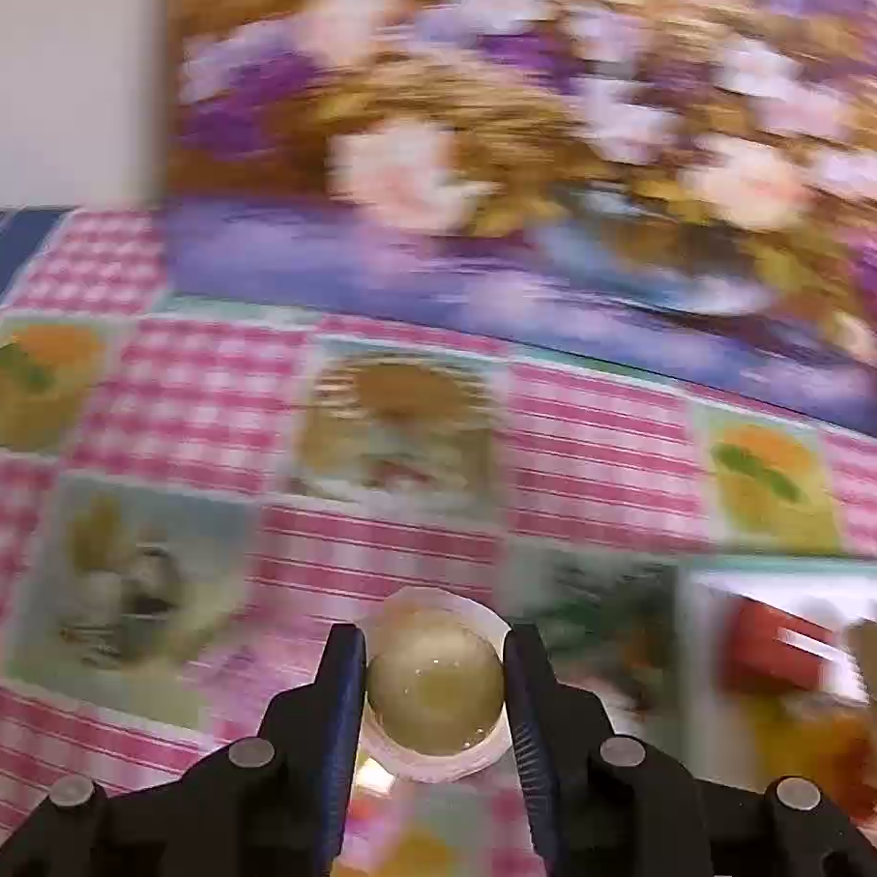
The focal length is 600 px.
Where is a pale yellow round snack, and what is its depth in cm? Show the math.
Position in the image: (432, 682)
Edges: (392, 738), (477, 634)
Size in the image = √((477 - 392)² + (738 - 634)²) = 134 px
Physical size ≈ 2.8 cm
Depth = focal length · physical size / size in the image = 600 · 2.8 / 134 = 12.5 cm
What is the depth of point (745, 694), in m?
0.262
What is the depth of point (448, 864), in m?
0.214
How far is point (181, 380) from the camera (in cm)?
32.8
